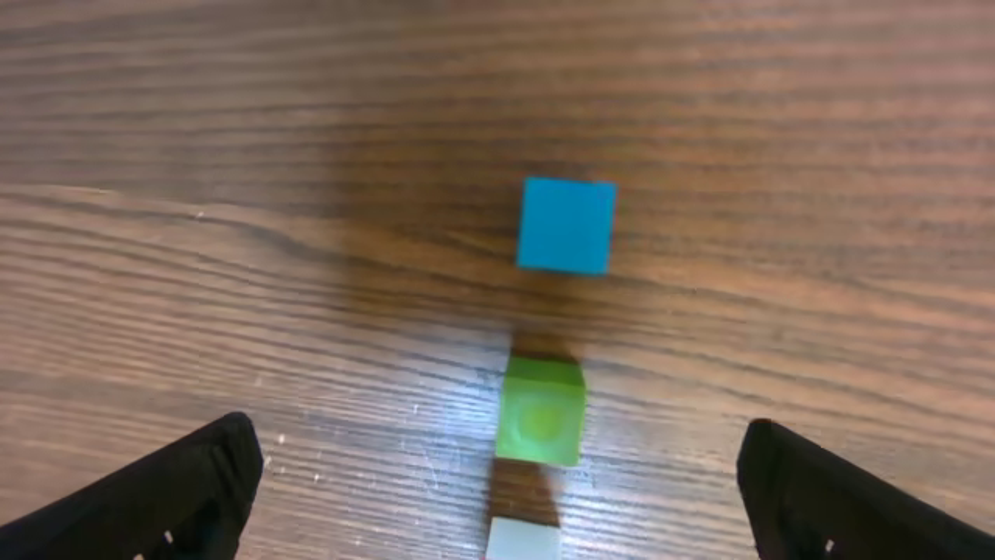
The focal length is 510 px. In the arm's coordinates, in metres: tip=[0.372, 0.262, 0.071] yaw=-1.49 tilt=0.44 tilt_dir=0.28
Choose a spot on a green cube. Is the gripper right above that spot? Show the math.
Green cube: at (544, 395)
Going straight down, the gripper lands at: (516, 369)
Gap right in the image ≈ 0.008 m
Gap up in the image ≈ -0.008 m
Image right, in the arm's axes = (cos(yaw), sin(yaw)) = (cos(-1.49), sin(-1.49)) = (0.081, -0.997)
Image up, in the arm's axes = (-sin(yaw), cos(yaw)) = (0.997, 0.081)
Move = gap right × image right + gap up × image up = 0.008 × (0.081, -0.997) + (-0.008) × (0.997, 0.081) = (-0.007, -0.009) m
New position = tip + move = (0.372, 0.262) + (-0.007, -0.009) = (0.365, 0.253) m
Distance to move = √((-0.007)² + (-0.009)²) = 0.011 m
Lined up (within 0.02 m)? 0.011 < 0.02, so yes
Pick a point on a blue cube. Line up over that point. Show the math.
Blue cube: at (568, 207)
Going straight down, the gripper lands at: (516, 369)
Gap right in the image ≈ 0.014 m
Gap up in the image ≈ 0.050 m
Image right, in the arm's axes = (cos(yaw), sin(yaw)) = (cos(-1.49), sin(-1.49)) = (0.081, -0.997)
Image up, in the arm's axes = (-sin(yaw), cos(yaw)) = (0.997, 0.081)
Move = gap right × image right + gap up × image up = 0.014 × (0.081, -0.997) + 0.050 × (0.997, 0.081) = (0.051, -0.010) m
New position = tip + move = (0.372, 0.262) + (0.051, -0.010) = (0.423, 0.252) m
Distance to move = √(0.051² + (-0.010)²) = 0.052 m
Lined up before moving (within 0.02 m)? 0.052 ≥ 0.02, so no
